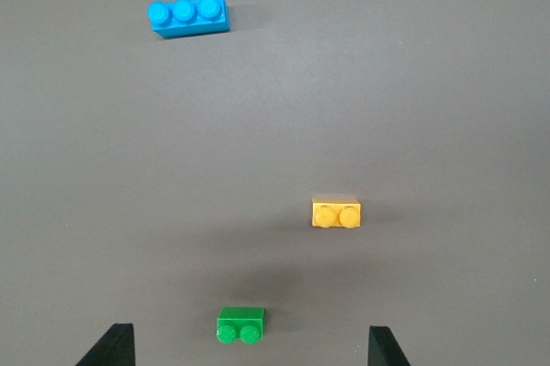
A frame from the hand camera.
1. If the gripper moved sideways into the yellow block at x=328, y=211, which side of the gripper, left or right, would trail behind the contact, as the camera sees it?
left
2. Suppose the blue brick at x=185, y=16 and the yellow block at x=328, y=211 swapped spots. In the image, which side of the blue brick at x=185, y=16 would the yellow block at x=328, y=211 then be on: left or right?
left
3. With y measured upward from the image's bottom edge, which of the yellow block at x=328, y=211 or the blue brick at x=185, y=16 comes first when sorting by y ascending?
the yellow block
4. If a horizontal line swept up the image from its bottom edge, which would it touch first, the yellow block at x=328, y=211 or the blue brick at x=185, y=16?
the yellow block
